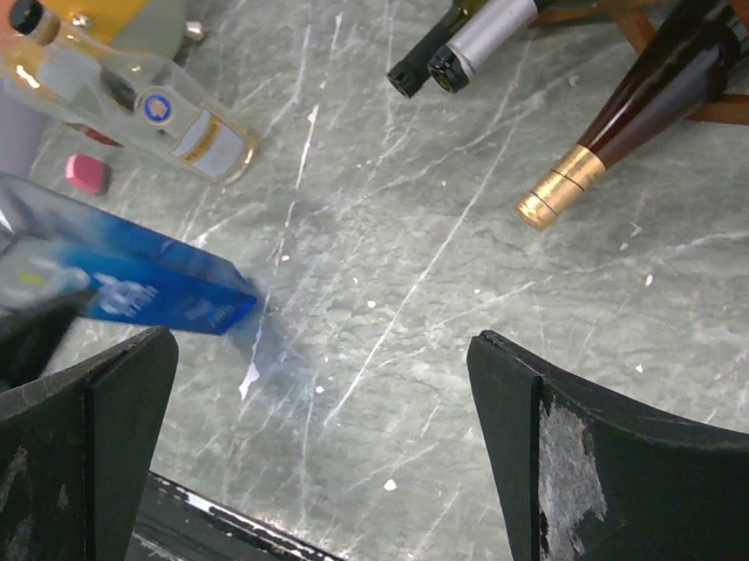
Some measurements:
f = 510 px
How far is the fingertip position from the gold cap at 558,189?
Looks like 27.5 cm.

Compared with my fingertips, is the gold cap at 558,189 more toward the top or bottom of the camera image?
The gold cap at 558,189 is closer to the top edge than the fingertips.

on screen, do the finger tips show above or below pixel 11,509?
The finger tips appear above pixel 11,509 in the photo.

